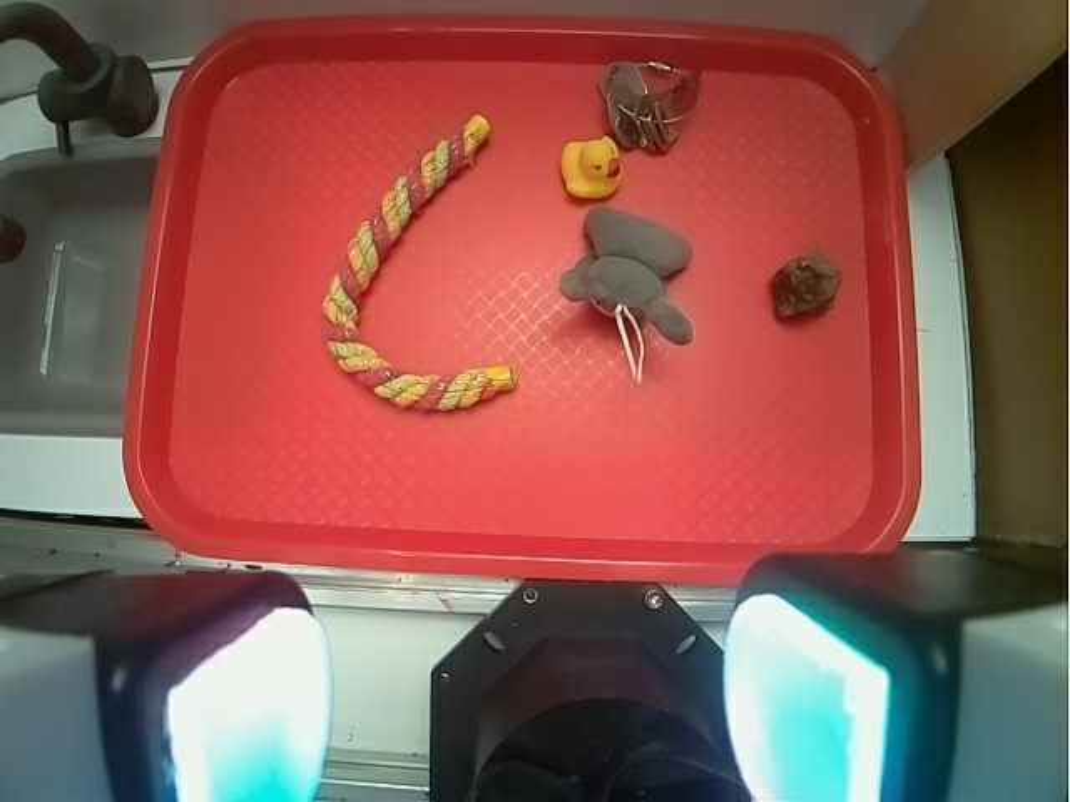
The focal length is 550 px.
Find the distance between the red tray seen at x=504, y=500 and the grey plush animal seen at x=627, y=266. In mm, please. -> 129 millimetres.
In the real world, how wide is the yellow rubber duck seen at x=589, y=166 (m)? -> 0.031 metres.
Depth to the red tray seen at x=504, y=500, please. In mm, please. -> 280 millimetres.
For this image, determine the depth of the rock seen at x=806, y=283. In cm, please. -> 26.6 centimetres.
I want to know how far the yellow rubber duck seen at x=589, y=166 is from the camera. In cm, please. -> 28.3 centimetres.
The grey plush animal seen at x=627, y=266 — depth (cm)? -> 25.7 centimetres.
